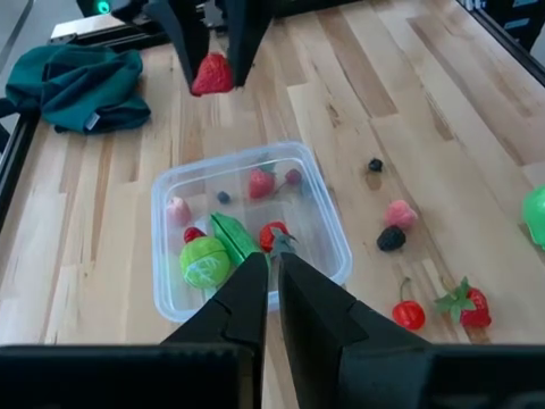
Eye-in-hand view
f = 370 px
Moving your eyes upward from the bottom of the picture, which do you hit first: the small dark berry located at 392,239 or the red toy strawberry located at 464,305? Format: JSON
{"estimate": "the red toy strawberry"}
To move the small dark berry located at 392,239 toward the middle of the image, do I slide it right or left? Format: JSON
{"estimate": "left"}
